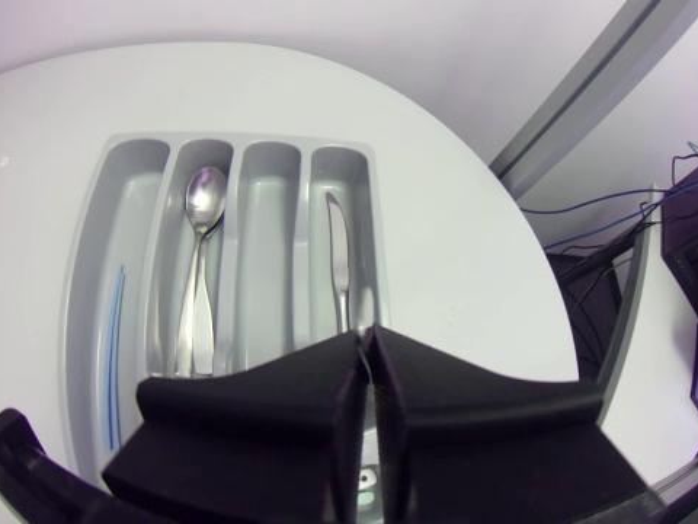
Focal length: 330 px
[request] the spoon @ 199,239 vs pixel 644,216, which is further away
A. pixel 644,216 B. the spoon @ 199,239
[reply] A.
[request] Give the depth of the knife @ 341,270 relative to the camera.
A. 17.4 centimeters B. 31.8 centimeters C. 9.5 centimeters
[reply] B.
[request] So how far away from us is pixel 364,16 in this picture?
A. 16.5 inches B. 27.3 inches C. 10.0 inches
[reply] A.
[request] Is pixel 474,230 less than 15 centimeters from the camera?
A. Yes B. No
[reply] B.
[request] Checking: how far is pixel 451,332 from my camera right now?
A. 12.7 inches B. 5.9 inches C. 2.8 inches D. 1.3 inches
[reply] A.
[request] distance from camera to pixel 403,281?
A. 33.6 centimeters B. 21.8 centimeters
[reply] A.
